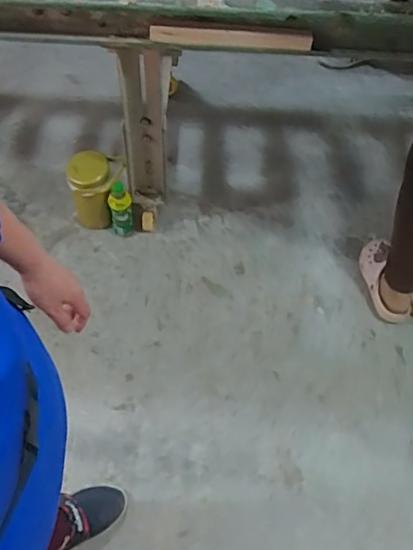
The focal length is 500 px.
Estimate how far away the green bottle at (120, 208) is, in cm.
144.9
